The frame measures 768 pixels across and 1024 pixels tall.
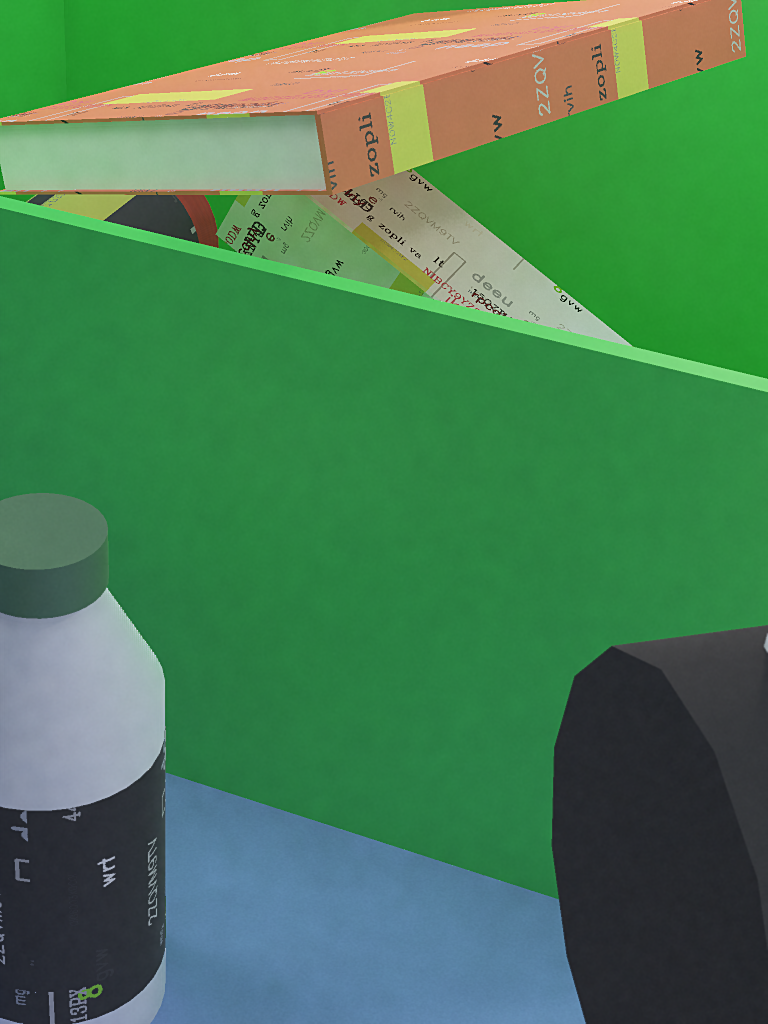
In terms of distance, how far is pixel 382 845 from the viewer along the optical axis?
22.45 inches

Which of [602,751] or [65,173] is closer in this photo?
[602,751]

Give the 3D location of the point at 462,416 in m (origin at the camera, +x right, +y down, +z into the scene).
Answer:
(0.019, -0.023, 0.489)

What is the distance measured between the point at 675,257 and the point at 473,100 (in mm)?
234

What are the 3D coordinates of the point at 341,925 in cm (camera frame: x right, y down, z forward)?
(-1.1, 11.1, 54.3)

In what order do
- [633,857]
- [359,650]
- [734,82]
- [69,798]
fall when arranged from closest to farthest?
[633,857], [69,798], [359,650], [734,82]

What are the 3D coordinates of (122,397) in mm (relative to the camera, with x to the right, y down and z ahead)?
(-68, -30, 526)

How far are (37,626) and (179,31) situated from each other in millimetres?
425

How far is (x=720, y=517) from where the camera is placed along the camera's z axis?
0.475 metres

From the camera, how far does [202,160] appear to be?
54.8 cm

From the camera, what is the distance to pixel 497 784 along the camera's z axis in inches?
21.41

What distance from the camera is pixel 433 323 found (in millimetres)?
479

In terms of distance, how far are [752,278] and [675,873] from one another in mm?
494

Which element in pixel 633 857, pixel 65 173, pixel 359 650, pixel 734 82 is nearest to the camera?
pixel 633 857

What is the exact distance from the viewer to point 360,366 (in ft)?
1.617

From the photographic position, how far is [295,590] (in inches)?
21.13

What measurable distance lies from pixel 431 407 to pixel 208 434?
65 millimetres

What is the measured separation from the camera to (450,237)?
0.691 m

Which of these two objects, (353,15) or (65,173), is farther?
(353,15)

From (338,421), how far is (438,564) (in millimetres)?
45

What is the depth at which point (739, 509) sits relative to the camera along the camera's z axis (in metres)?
0.472

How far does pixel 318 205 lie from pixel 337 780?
206mm

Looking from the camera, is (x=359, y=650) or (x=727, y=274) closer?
(x=359, y=650)
